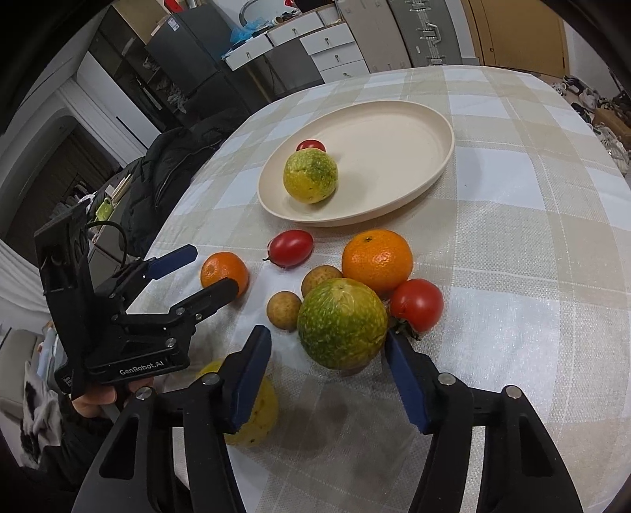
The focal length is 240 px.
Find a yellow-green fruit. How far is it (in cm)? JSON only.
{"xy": [311, 177], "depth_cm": 18.6}
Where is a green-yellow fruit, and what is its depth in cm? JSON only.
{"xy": [341, 328], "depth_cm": 10.3}
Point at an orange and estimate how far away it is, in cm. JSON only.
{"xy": [224, 273], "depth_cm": 18.6}
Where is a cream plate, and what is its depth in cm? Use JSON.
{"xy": [414, 130], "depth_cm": 22.4}
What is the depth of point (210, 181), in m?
0.415
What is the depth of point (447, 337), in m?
0.129
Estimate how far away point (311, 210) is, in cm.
22.4
